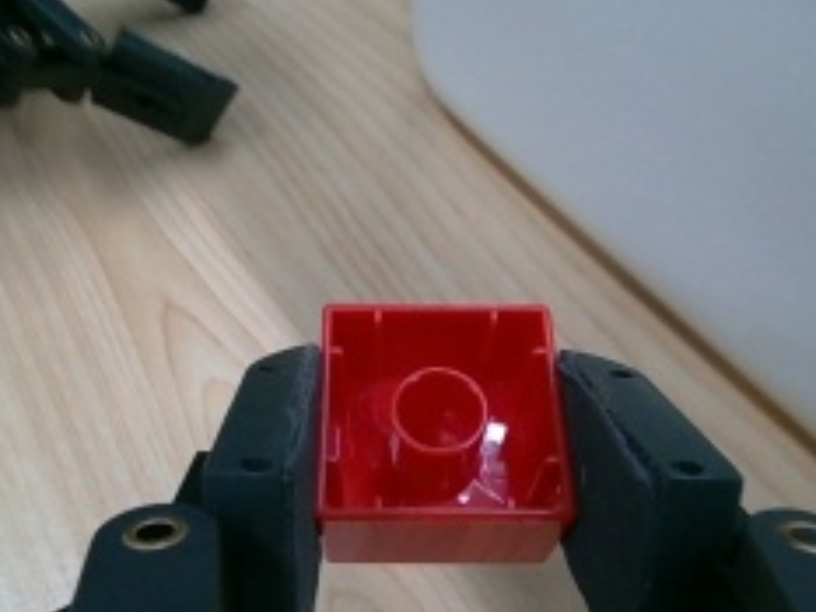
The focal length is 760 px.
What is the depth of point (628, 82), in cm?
15.3
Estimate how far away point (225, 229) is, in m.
0.229
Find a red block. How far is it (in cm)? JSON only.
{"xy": [443, 477], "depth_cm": 10.0}
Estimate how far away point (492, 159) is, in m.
0.232
